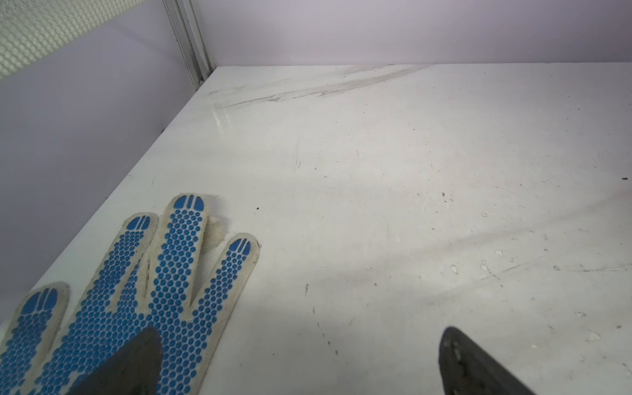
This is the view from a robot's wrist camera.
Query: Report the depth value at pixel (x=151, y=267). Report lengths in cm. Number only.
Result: 17
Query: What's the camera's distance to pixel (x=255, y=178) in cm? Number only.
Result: 25
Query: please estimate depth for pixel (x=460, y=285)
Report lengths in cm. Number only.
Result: 18
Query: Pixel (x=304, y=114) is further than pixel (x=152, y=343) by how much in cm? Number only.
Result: 23
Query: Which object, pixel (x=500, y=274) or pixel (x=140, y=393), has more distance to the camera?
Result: pixel (x=500, y=274)
